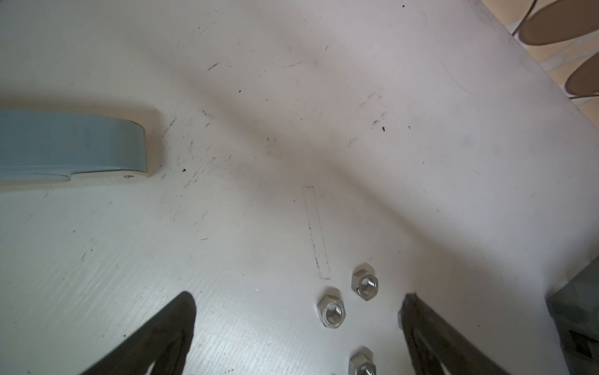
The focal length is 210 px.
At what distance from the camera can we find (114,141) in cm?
14.2

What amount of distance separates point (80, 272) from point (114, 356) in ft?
0.501

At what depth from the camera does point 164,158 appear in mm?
184

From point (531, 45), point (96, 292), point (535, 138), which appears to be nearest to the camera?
point (96, 292)

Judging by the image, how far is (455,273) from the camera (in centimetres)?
25.9

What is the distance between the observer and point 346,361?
0.211 meters

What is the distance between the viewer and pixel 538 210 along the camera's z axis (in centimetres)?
31.4

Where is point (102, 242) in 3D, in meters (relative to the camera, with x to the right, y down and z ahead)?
(-0.157, 0.041, 0.166)

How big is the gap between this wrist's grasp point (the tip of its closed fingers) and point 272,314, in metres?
0.121

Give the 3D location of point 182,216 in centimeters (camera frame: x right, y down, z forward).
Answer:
(-10.2, 2.4, 18.4)

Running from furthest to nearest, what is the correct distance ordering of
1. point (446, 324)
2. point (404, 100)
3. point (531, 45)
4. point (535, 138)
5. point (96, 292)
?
point (531, 45), point (535, 138), point (404, 100), point (96, 292), point (446, 324)

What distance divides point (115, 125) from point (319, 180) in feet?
0.560

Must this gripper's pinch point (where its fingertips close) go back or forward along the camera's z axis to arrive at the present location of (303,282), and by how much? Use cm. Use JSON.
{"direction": "forward", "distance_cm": 11.3}

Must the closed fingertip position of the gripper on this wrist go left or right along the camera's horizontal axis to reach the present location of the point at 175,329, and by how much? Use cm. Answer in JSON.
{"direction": "left", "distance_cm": 4.7}

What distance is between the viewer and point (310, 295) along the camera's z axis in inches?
8.17

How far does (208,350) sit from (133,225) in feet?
0.385

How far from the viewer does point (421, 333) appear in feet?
0.259

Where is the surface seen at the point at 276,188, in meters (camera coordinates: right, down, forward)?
(-0.023, 0.001, 0.208)

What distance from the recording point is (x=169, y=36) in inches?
7.69

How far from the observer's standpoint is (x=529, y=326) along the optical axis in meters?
0.285

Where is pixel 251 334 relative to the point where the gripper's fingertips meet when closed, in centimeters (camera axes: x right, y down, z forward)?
(-4.3, 7.4, 9.5)

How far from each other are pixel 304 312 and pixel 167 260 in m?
0.133

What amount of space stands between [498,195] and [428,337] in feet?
1.060

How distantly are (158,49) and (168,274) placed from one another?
188mm

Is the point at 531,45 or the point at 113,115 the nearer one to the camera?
the point at 113,115

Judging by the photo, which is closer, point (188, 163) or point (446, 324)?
point (446, 324)

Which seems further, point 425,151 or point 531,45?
point 531,45
